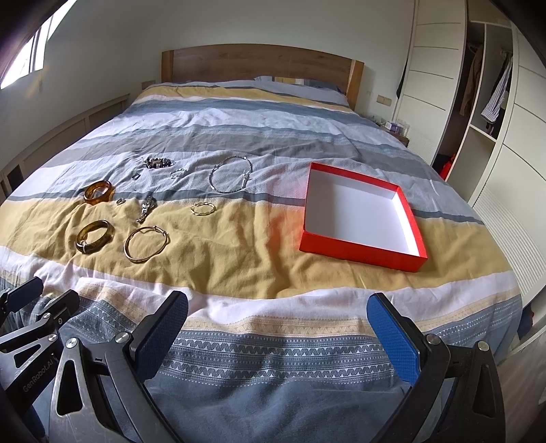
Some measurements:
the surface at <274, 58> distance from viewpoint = 135.9 centimeters
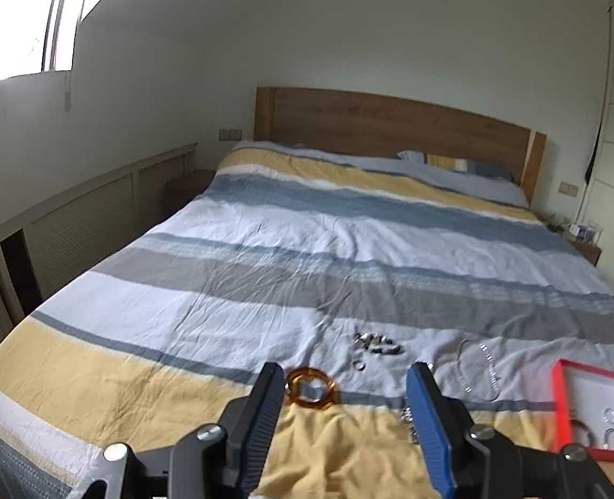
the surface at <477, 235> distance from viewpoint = 111.0 centimeters
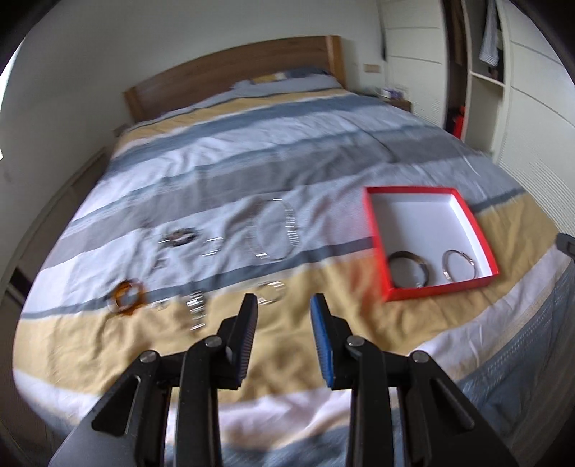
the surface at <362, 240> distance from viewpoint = 34.4 centimeters
